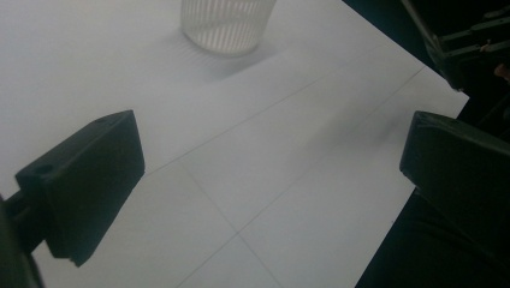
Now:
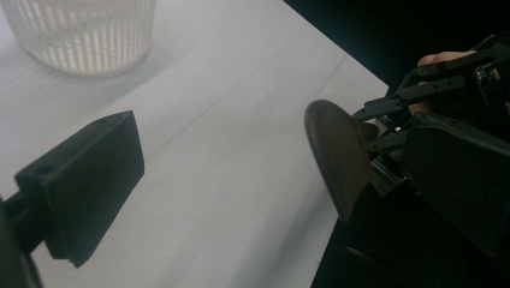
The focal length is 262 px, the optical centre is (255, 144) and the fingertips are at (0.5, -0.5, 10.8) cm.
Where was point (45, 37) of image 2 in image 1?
[199, 27]
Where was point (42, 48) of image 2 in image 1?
[195, 34]
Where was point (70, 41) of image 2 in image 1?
[213, 31]
